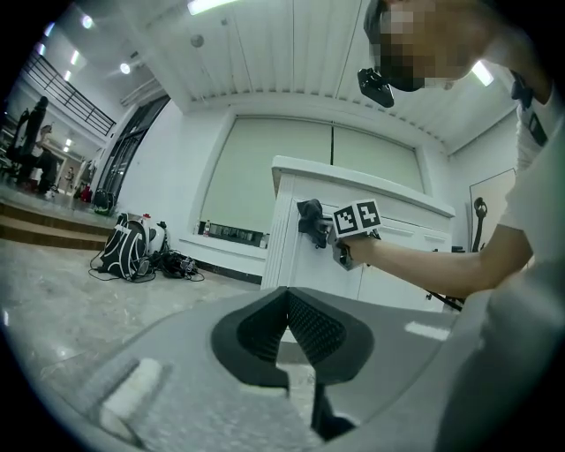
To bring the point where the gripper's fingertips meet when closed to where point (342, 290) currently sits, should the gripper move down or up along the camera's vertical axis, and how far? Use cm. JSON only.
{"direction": "down", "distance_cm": 17.2}

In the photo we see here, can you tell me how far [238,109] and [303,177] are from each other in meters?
2.518

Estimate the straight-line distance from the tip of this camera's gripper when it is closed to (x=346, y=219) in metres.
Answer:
0.210

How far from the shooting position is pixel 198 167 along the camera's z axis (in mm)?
1649

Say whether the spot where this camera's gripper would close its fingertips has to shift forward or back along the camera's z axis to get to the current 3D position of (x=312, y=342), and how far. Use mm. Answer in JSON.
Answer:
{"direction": "back", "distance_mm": 38}

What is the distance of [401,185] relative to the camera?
0.423 meters

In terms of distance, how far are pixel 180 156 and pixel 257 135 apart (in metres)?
1.296

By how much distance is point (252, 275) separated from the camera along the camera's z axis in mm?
1398

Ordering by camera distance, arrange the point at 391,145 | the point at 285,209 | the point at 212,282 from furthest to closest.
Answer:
1. the point at 391,145
2. the point at 212,282
3. the point at 285,209

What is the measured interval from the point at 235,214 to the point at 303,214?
1455 mm

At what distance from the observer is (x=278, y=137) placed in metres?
1.847

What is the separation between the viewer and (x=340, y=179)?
429 mm

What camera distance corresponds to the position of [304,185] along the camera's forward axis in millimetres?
446

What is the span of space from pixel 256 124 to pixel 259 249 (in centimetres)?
200.8

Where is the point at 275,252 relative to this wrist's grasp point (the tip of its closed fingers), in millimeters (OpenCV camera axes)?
(-31, 37, 299)

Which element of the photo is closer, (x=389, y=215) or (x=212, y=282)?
(x=389, y=215)

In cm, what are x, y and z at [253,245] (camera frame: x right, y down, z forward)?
(-36.8, 28.5, 162.4)

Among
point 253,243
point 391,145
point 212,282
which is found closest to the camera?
point 212,282

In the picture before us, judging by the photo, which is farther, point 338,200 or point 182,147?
point 182,147

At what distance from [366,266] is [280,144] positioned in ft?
6.452

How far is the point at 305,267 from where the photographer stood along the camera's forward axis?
0.409m

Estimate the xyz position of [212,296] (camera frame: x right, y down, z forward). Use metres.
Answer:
(-0.533, 0.551, 0.858)

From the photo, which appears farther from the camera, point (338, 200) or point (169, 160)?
point (169, 160)

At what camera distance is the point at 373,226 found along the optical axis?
0.247 meters

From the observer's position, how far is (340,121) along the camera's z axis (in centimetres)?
183.5

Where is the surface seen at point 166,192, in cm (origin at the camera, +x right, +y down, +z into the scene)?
(-175.9, -45.4, 160.2)

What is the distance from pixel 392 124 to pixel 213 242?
336.8cm
